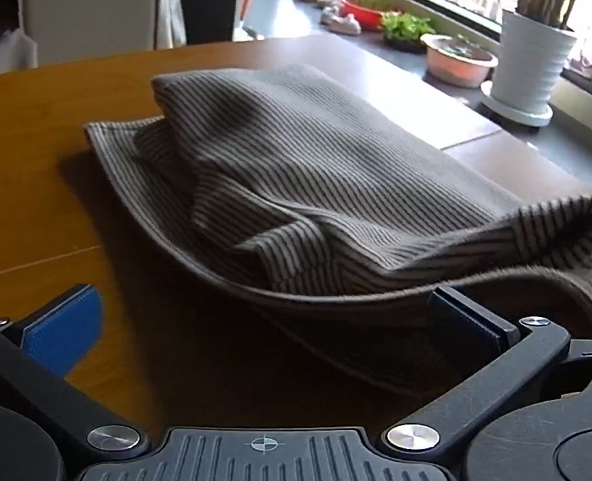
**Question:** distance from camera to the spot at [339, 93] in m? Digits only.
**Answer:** 0.332

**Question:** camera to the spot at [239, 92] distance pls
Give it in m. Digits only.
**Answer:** 0.290

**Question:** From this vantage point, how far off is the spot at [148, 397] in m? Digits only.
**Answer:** 0.194

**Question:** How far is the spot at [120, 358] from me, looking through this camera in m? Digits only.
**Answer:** 0.206

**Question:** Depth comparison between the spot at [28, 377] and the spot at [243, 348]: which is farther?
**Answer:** spot at [243, 348]

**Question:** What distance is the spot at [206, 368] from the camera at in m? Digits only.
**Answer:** 0.212

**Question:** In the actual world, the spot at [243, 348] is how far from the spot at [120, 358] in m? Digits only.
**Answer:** 0.054

